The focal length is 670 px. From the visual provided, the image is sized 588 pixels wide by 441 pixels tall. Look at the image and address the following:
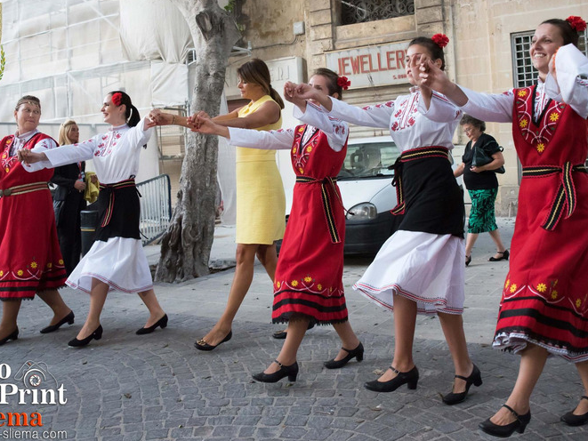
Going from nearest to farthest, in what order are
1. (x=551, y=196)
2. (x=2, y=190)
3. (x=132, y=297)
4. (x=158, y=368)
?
(x=551, y=196)
(x=158, y=368)
(x=2, y=190)
(x=132, y=297)

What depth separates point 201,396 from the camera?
3794 millimetres

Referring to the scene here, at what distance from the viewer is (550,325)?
9.76ft

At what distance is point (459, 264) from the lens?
12.1 ft

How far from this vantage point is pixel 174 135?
57.8ft

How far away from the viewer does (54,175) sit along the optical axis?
24.4 ft

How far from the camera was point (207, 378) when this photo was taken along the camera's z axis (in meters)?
4.12

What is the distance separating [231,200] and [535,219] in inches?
521

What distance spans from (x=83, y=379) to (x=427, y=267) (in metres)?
2.27

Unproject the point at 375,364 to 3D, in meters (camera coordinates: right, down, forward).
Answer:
(0.52, 0.92, 4.31)

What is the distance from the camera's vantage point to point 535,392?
3632mm

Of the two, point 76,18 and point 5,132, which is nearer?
point 5,132

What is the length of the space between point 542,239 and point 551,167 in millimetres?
332

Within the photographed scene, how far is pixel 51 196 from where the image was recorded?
5.41 meters

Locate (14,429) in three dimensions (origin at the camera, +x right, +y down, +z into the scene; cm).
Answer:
(-145, 109, 347)

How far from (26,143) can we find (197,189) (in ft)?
10.3

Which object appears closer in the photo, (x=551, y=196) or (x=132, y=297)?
(x=551, y=196)

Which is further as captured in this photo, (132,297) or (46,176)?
(132,297)

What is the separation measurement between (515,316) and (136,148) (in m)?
3.04

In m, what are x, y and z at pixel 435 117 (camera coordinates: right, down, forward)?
(0.72, -0.52, 3.43)

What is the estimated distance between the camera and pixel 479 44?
1482cm

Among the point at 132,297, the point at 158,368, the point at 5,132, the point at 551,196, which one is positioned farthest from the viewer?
the point at 5,132

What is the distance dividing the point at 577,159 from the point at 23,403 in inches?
127
